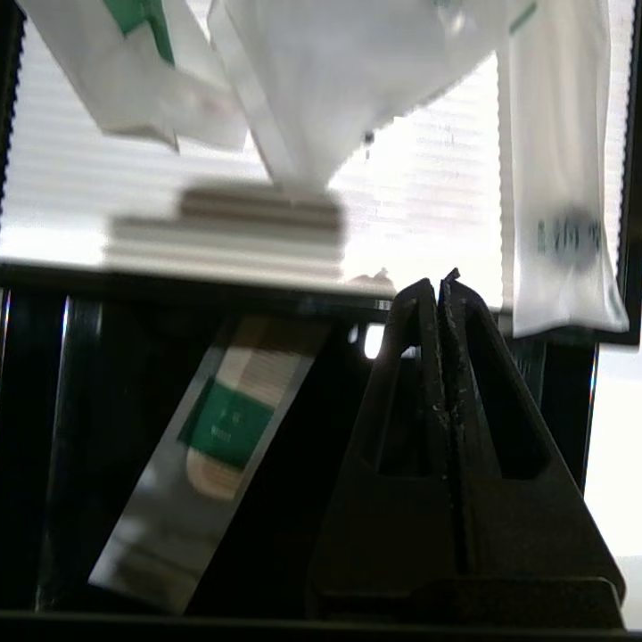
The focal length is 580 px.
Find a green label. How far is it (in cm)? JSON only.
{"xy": [227, 422], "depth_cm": 22.3}
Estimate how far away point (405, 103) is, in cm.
18.1
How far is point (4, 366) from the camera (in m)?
0.187
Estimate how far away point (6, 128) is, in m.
0.174
